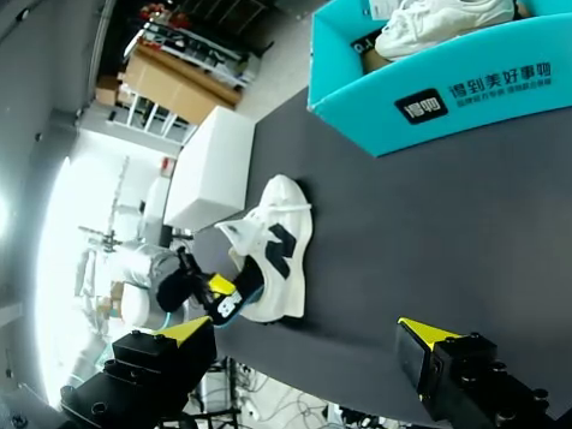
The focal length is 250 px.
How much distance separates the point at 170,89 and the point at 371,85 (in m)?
3.588

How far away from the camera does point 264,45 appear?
10.819ft

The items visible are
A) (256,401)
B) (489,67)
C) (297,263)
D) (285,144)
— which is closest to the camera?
(489,67)

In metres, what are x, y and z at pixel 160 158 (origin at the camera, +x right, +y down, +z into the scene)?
(-2.539, -1.164, 4.618)

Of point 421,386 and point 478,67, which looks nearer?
point 421,386

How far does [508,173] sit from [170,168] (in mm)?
5342

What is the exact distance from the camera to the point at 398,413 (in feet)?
0.811

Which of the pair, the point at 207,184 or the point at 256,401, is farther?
the point at 256,401

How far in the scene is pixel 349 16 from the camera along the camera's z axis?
381mm

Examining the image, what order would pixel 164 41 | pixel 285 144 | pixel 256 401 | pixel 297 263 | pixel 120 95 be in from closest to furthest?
1. pixel 297 263
2. pixel 285 144
3. pixel 256 401
4. pixel 164 41
5. pixel 120 95

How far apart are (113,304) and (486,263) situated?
4.492 m

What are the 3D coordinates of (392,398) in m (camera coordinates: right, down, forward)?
(0.145, 0.256, 0.264)

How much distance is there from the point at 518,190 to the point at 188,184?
765 millimetres

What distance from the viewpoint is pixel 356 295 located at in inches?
14.34

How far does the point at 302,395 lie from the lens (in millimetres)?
1260

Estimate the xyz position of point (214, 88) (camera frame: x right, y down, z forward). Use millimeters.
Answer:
(-1013, -1754, 3136)

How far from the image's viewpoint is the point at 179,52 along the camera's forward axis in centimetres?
262.8

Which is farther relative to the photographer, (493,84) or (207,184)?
(207,184)

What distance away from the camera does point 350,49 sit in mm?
441

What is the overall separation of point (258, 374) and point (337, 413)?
85.1 centimetres

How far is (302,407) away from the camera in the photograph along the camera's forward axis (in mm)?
1229

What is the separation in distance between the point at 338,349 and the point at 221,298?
0.209 metres

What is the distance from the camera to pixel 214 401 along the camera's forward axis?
1.617m
